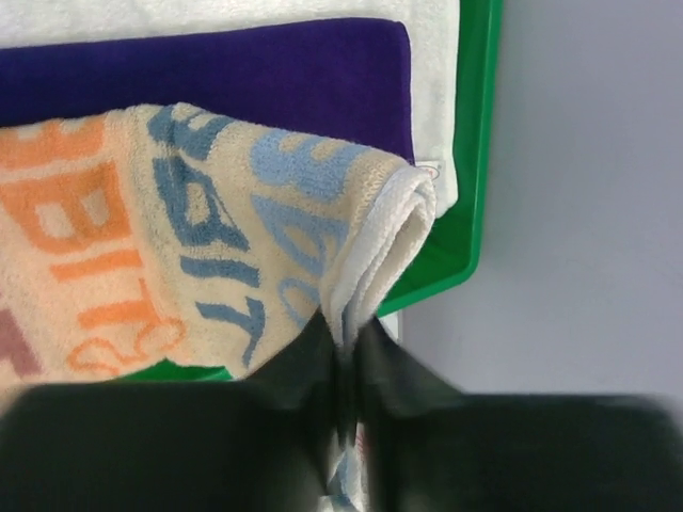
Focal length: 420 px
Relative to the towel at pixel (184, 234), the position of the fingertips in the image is lower.
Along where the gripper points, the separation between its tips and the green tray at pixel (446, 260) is 0.14 meters.
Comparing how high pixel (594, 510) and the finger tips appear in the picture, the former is lower.
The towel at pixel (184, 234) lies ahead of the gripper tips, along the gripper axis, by 0.03 meters.
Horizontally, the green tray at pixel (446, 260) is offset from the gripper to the right.
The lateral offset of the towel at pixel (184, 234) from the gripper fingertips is 0.06 meters to the left.
